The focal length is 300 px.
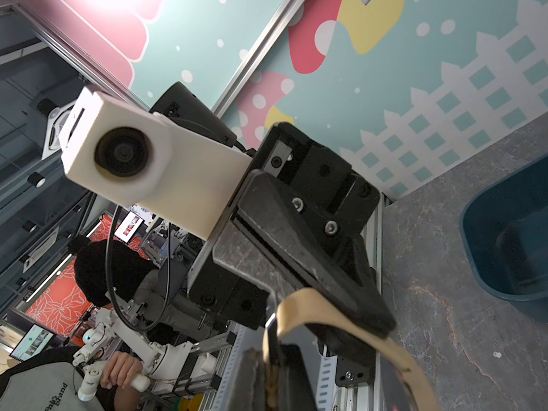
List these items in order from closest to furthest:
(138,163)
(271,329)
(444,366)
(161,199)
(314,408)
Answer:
(314,408) → (271,329) → (138,163) → (161,199) → (444,366)

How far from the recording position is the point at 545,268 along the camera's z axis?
35.5 centimetres

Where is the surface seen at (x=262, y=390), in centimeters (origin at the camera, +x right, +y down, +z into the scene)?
(-0.3, 4.3, 7.6)

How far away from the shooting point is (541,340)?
321 mm

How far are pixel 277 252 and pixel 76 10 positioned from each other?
80.8cm

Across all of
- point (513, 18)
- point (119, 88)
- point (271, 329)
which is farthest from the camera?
point (119, 88)

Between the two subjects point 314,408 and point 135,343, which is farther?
point 135,343

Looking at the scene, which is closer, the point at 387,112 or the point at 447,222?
the point at 447,222

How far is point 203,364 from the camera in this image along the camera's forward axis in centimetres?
94.3

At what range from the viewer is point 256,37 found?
23.34 inches

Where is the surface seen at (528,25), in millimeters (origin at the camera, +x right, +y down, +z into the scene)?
(396, -262, 472)

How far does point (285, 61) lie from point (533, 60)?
0.420 m

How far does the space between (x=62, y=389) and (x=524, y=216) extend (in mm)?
1109

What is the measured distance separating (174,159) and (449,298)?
1.423 feet

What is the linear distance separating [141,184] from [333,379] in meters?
0.487

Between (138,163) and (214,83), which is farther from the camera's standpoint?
(214,83)

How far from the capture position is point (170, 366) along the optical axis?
997mm

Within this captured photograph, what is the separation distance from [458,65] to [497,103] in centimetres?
10.2

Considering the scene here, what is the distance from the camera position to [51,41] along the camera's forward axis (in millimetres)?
702

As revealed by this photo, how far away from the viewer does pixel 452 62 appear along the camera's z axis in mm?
529

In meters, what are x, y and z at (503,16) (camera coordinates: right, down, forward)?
(0.358, -0.276, 0.473)

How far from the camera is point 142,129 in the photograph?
0.407 feet

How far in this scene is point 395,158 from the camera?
66.8cm
